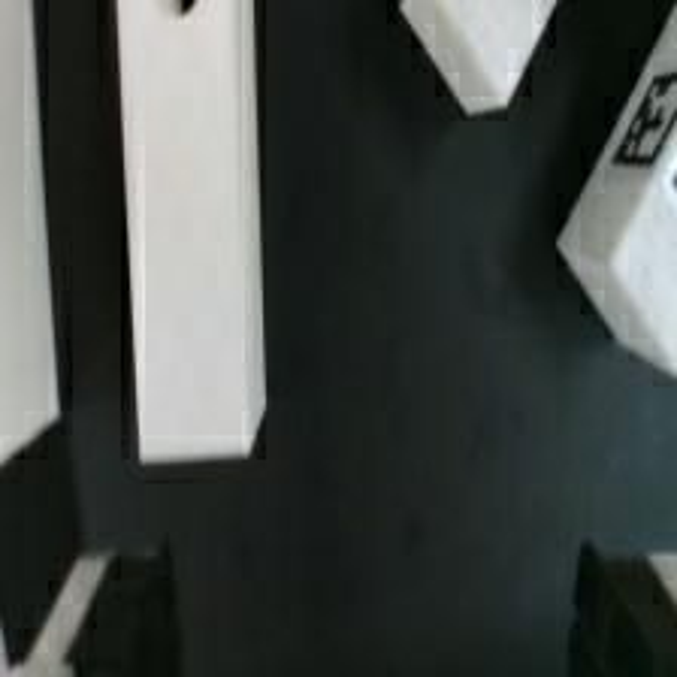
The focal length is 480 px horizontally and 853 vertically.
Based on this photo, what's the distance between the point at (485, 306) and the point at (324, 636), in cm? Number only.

8.6

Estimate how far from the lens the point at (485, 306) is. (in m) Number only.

0.162

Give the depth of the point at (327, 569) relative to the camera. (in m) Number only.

0.170

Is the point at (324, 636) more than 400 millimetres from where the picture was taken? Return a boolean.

False

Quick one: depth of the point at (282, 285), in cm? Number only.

16.1

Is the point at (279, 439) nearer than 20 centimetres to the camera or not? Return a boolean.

True

